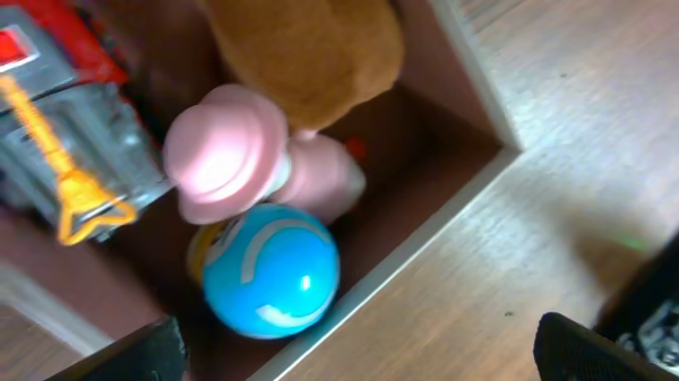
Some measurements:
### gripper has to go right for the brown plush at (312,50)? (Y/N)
N

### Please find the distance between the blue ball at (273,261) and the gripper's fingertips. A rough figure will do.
6 centimeters

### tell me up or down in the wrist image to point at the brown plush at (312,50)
up

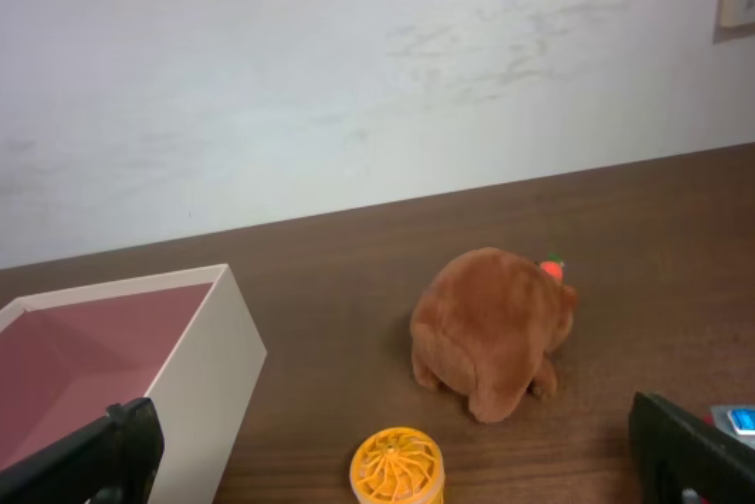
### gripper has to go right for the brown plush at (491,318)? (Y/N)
Y

